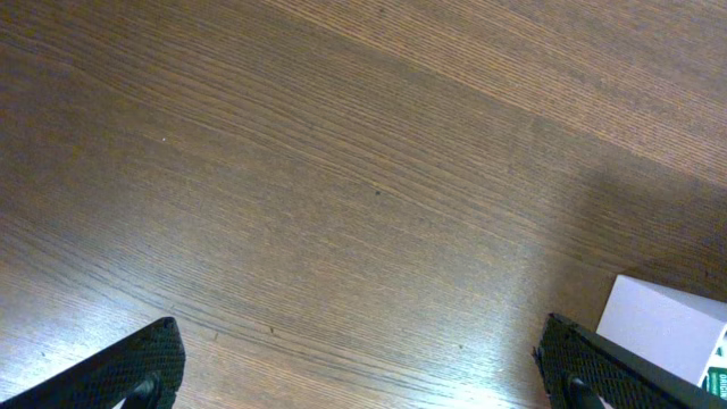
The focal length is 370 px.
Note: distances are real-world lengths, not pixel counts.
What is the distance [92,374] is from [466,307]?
29.3 cm

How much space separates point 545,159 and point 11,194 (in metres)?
0.44

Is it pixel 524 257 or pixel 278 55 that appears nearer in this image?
pixel 278 55

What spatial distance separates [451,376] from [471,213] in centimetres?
14.7

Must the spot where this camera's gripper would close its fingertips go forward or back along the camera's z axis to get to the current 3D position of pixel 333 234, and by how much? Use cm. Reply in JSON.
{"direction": "forward", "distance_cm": 21.4}

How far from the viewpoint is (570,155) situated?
0.996ft

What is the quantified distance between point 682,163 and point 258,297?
0.37 m

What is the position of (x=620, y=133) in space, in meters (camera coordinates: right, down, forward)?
(0.211, -0.060, 0.302)

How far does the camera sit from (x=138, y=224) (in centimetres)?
30.6

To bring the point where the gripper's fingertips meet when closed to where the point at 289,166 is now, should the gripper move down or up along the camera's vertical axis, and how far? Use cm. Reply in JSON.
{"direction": "up", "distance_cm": 6.6}

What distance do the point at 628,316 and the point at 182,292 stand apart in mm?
364

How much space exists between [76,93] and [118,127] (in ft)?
0.14

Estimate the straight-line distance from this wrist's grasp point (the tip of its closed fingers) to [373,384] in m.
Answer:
0.26

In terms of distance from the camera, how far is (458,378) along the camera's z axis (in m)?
0.33

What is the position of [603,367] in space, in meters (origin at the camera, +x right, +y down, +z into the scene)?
(0.046, 0.031, 0.071)

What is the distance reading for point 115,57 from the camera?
28.9cm

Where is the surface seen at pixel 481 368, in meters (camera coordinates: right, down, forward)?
(0.103, 0.145, 0.325)

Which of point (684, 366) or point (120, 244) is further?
point (120, 244)

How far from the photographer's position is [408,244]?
1.020 ft

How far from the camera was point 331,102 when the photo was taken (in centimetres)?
29.6

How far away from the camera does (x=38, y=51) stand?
0.945 ft

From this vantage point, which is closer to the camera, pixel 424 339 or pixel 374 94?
pixel 374 94

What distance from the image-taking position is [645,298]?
0.906 feet

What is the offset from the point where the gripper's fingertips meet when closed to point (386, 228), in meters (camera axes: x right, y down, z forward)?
(0.019, -0.014, 0.214)

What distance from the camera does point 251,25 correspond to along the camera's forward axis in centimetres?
28.8
